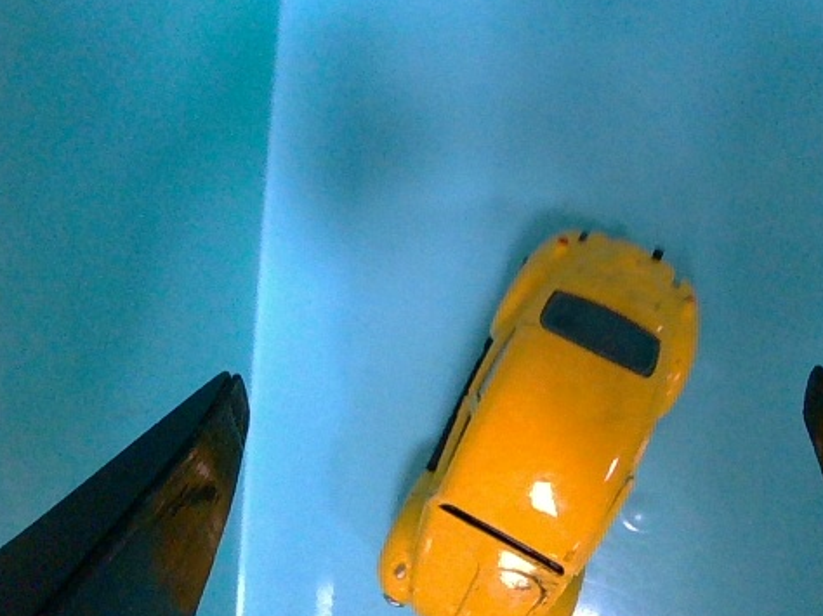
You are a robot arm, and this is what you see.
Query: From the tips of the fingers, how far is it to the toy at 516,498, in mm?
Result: 53mm
